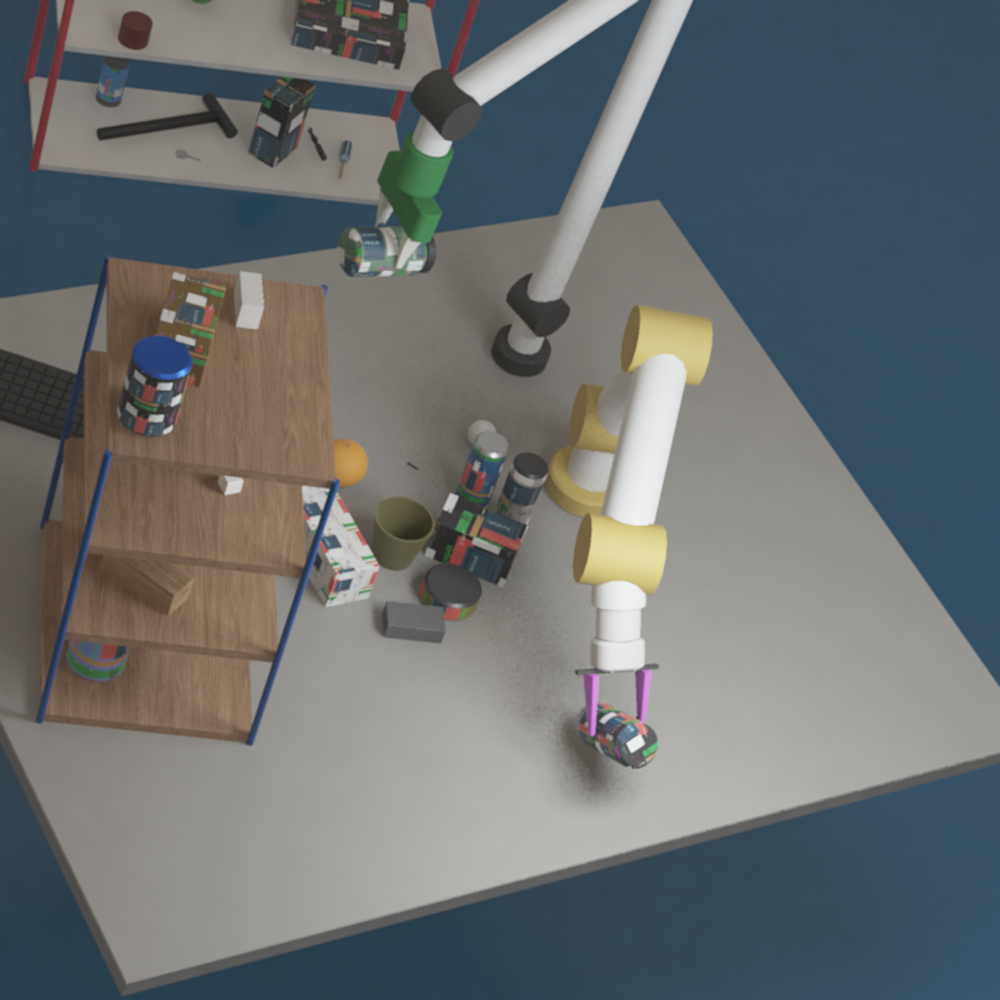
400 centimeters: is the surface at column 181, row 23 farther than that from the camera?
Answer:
Yep.
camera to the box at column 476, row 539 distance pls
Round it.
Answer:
472 centimeters.
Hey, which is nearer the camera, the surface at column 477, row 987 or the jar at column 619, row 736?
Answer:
The jar at column 619, row 736.
